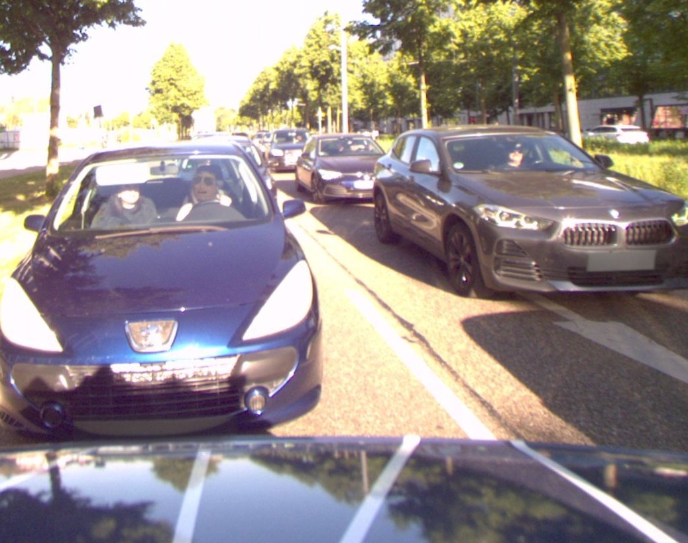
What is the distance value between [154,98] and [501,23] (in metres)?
28.4

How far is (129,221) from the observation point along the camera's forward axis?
4360mm

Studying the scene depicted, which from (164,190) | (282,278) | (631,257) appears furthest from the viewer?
(631,257)

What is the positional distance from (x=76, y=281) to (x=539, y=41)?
123 ft

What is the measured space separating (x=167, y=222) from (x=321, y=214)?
6.57 meters

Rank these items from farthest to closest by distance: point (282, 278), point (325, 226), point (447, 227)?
point (325, 226), point (447, 227), point (282, 278)

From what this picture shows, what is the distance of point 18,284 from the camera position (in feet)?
9.89

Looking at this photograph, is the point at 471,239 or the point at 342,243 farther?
the point at 342,243

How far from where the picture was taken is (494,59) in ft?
141

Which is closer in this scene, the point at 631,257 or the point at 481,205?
the point at 631,257

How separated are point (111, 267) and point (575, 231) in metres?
3.55

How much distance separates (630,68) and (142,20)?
4054 cm

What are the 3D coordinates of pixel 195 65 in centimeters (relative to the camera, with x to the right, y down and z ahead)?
(-1552, -2136, 5951)

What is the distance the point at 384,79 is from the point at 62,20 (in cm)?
6286

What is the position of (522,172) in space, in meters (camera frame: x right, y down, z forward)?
(1.94, -1.16, 7.34)

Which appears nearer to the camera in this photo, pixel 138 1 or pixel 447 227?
pixel 447 227

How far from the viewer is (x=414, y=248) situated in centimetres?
712

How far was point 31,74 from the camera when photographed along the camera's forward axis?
14596mm

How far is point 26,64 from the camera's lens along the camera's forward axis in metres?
14.1

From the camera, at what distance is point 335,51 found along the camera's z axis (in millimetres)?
40089

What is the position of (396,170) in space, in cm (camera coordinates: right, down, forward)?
(62, -128, 789)

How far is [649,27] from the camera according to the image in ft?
92.5

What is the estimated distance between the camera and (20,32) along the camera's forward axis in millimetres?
12998
